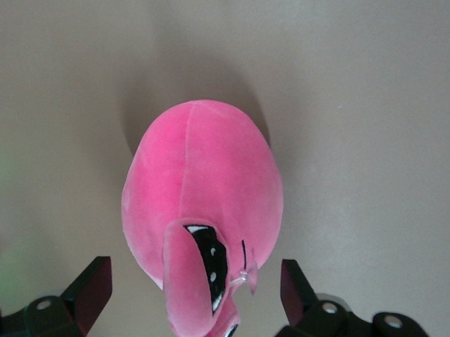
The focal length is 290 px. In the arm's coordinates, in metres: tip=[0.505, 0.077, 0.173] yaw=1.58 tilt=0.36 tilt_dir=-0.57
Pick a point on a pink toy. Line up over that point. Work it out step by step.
Pink toy: at (201, 217)
Going straight down, the gripper lands at: (196, 276)
Gap right in the image ≈ -0.003 m
Gap up in the image ≈ 0.022 m
Image right, in the arm's axes = (cos(yaw), sin(yaw)) = (cos(1.58), sin(1.58)) = (-0.009, 1.000)
Image up, in the arm's axes = (-sin(yaw), cos(yaw)) = (-1.000, -0.009)
Move = gap right × image right + gap up × image up = -0.003 × (-0.009, 1.000) + 0.022 × (-1.000, -0.009) = (-0.022, -0.003) m
Target = tip + move = (0.505, 0.077) + (-0.022, -0.003) = (0.483, 0.074) m
Length of the move = √((-0.022)² + (-0.003)²) = 0.022 m
Already lined up (within 0.02 m)? 0.022 ≥ 0.02, so no
